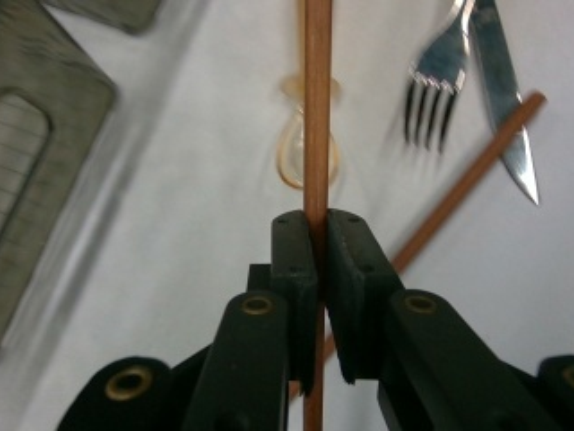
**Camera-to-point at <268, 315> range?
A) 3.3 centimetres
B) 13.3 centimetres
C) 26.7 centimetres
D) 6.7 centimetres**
D) 6.7 centimetres

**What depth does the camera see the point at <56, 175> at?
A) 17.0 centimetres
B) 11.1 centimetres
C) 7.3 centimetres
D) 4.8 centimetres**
A) 17.0 centimetres

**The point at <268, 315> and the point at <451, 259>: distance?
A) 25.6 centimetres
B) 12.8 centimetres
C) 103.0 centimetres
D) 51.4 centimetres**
B) 12.8 centimetres

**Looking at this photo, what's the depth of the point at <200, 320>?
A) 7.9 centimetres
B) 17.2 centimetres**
B) 17.2 centimetres

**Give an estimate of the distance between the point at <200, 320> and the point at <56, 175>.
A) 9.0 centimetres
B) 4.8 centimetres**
A) 9.0 centimetres

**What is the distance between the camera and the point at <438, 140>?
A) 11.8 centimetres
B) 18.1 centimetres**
B) 18.1 centimetres

